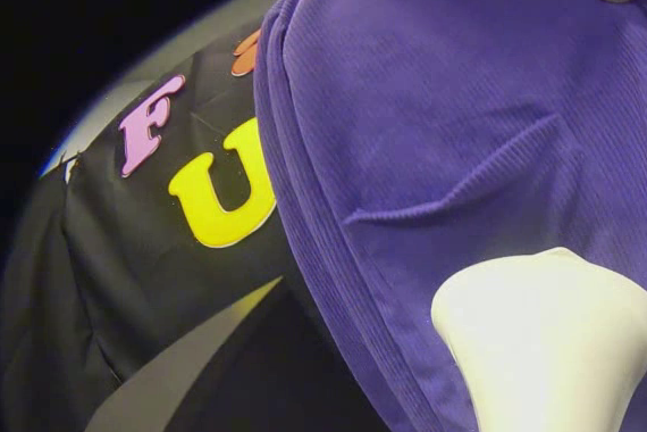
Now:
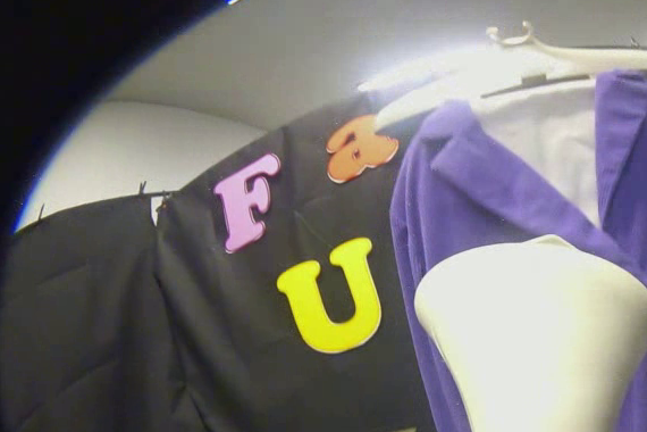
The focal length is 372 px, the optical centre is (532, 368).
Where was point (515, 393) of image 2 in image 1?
moved
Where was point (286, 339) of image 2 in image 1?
[178, 245]
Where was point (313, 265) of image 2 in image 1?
[206, 156]
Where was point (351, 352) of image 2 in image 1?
[246, 243]
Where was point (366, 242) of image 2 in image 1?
[260, 116]
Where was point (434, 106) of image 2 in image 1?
out of view
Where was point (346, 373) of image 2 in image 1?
[243, 268]
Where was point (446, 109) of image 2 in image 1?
out of view
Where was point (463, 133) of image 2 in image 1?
out of view
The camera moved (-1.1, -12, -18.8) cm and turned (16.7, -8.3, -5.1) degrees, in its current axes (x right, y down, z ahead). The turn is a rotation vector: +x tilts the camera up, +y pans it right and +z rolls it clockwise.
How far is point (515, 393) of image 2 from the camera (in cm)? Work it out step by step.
In image 1: it moved, so can't triangulate
Depth by eye: about 12.2 cm
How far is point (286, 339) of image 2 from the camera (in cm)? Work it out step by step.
In image 1: (178, 245)
Lens distortion: too large to triangulate
Depth by eye: about 88.9 cm
